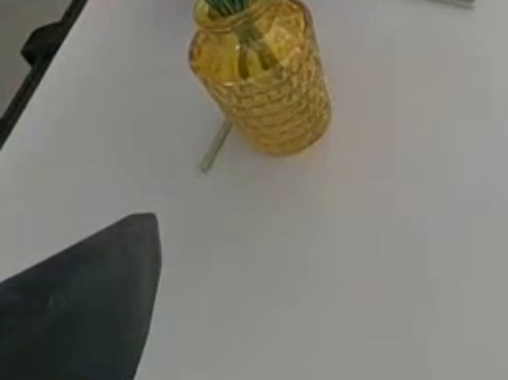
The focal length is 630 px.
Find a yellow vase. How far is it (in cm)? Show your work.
Position in the image: (254, 47)
Edges: (203, 82), (318, 56)
Span in the image = sqrt((318 - 203)^2 + (82 - 56)^2) = 118 px
Physical span: about 6.7 cm
Distance from the camera = focal length * physical span / span in the image = 630 * 6.7 / 118 = 35.8 cm
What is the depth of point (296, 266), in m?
0.336
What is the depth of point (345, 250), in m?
0.334
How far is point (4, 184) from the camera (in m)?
0.443
